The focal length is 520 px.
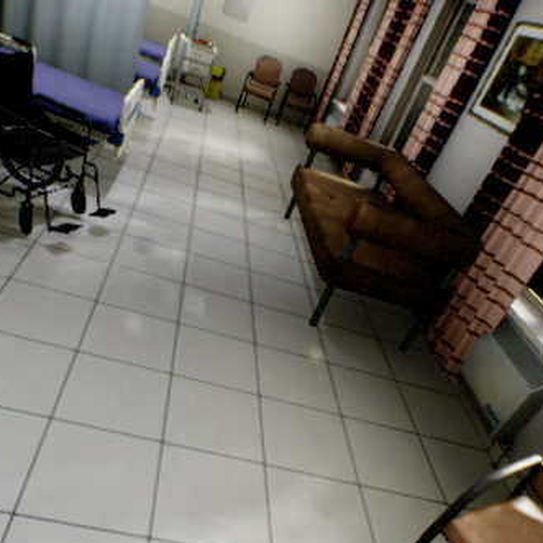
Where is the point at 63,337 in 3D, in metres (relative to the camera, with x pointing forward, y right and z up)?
(2.68, -1.10, -0.35)

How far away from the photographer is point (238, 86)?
9.73m

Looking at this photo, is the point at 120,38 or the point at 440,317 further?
the point at 120,38

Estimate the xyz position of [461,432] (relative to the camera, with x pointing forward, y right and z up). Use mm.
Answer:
(3264, 1183, -1021)

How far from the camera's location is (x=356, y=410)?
3058 millimetres

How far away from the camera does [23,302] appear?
2809 millimetres

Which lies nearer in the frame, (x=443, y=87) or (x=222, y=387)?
(x=222, y=387)

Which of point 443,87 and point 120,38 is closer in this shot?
point 443,87

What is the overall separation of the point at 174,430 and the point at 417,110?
16.4ft

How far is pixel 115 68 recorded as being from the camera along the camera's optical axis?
215 inches

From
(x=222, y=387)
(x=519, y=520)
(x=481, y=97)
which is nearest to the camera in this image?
(x=519, y=520)

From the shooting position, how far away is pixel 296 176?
5137mm

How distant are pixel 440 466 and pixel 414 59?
4.97m

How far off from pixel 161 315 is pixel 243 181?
3.22 meters

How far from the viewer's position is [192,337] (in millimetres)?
3107

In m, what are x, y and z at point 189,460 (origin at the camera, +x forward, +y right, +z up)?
(2.26, -0.37, -0.86)

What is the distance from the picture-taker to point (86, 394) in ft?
7.80

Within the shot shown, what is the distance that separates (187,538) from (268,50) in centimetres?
895

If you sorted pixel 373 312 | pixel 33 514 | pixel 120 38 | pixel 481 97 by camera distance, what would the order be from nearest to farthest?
1. pixel 33 514
2. pixel 373 312
3. pixel 481 97
4. pixel 120 38

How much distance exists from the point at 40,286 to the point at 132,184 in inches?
80.6

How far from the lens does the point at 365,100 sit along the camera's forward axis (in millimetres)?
7228

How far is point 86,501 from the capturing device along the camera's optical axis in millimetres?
1889

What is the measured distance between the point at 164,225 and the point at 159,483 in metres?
2.61
